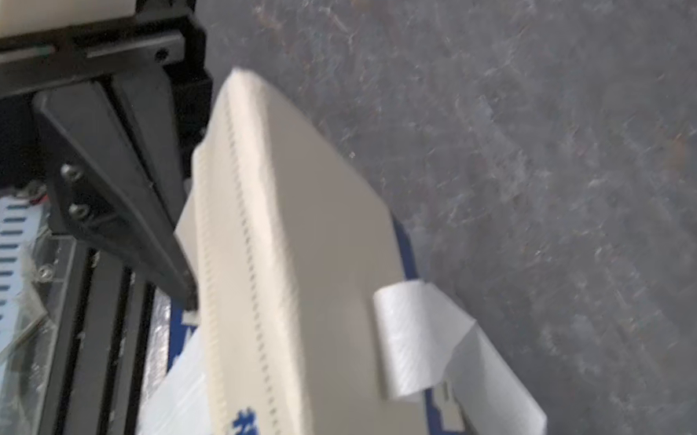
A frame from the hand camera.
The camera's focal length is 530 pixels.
The spot at pixel (x=666, y=168) sits 439 millimetres from the camera.
The scene depth at the spot at pixel (x=509, y=66) is 490 millimetres.
Comparing the spot at pixel (x=170, y=248) with the spot at pixel (x=117, y=308), the object at greater depth is the spot at pixel (x=117, y=308).
